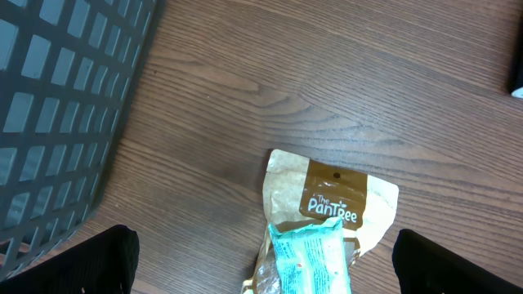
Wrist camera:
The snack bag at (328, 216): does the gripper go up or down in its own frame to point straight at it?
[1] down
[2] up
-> 1
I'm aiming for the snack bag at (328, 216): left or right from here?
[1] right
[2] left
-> 1
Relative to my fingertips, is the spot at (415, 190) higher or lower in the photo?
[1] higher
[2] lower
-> 1
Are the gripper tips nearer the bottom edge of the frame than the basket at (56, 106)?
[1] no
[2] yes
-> 2
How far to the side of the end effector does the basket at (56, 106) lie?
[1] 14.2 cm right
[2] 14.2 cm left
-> 2
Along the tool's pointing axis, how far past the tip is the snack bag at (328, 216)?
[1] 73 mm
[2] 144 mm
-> 2
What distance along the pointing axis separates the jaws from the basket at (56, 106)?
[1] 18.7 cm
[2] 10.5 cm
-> 2
